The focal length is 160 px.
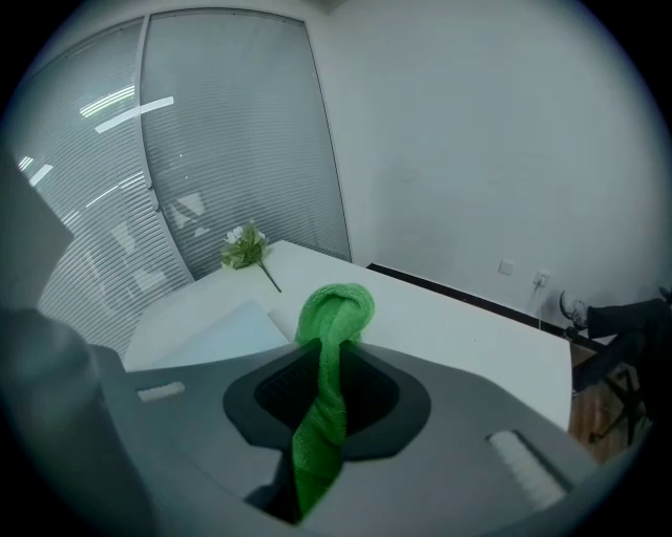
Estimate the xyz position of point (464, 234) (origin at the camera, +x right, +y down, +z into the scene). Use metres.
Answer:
(0.752, -0.176, 0.758)

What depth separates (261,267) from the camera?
42.2cm

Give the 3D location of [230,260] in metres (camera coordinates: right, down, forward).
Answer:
(-0.329, -0.013, 0.448)

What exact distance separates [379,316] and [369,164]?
38.99 inches

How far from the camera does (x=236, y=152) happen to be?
23.94 inches

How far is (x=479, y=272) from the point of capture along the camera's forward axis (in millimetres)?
789

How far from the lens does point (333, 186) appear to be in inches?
40.41

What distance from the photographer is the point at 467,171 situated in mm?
593

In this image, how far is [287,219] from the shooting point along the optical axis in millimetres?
887

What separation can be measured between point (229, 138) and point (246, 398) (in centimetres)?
96.5

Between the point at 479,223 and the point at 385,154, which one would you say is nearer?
the point at 479,223

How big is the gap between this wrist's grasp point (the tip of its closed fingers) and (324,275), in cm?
22.9

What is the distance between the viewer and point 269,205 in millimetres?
798

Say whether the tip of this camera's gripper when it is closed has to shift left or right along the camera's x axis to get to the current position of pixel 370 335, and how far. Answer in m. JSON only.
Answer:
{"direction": "right", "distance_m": 0.053}

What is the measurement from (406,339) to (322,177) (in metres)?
1.038

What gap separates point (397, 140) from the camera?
73.1cm

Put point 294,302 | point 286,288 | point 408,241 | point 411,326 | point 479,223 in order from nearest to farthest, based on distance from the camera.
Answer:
point 411,326 < point 294,302 < point 286,288 < point 479,223 < point 408,241

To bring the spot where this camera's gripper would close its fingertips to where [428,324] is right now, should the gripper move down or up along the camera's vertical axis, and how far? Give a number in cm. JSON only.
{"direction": "down", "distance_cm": 2.6}

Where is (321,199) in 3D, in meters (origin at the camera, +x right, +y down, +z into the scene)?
(-0.084, -0.430, 1.000)

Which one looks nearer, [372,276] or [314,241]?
[372,276]

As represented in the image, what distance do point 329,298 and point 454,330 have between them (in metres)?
0.176

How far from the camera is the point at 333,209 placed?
107.9cm

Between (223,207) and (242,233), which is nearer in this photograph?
(242,233)

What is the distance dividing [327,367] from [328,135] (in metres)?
1.220

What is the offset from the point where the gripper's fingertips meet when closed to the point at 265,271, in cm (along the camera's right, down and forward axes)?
(-17.6, -3.6, 29.1)

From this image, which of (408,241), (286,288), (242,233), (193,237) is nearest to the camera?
(286,288)

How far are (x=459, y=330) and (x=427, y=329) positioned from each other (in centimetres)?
4.2
